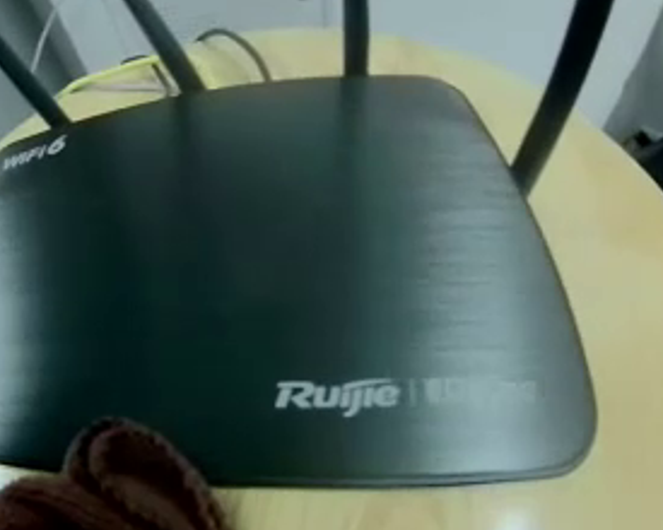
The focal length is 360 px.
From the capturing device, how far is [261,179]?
0.13m

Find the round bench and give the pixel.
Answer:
(632,483)

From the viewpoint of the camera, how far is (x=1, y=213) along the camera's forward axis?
0.12 metres

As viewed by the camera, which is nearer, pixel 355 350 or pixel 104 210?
pixel 355 350

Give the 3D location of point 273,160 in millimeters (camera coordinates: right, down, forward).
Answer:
(-20, -40, 140)

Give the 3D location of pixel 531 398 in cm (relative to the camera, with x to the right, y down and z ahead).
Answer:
(5.7, 3.3, 9.8)

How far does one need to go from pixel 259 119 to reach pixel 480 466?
14.7 cm

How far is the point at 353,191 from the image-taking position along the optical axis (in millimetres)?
133

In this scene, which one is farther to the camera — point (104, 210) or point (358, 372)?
point (104, 210)

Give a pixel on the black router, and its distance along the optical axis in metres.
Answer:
[247,268], 0.110 metres

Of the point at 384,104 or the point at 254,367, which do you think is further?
the point at 384,104

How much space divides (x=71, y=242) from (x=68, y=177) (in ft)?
0.14

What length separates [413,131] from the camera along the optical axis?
15.6 cm

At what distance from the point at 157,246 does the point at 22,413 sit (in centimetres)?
7.0

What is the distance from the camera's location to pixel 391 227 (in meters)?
0.12

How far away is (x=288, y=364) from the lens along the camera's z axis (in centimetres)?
9.4

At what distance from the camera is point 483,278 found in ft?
0.39

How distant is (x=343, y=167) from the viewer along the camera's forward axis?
14.0cm

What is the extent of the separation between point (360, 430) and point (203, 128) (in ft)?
0.43
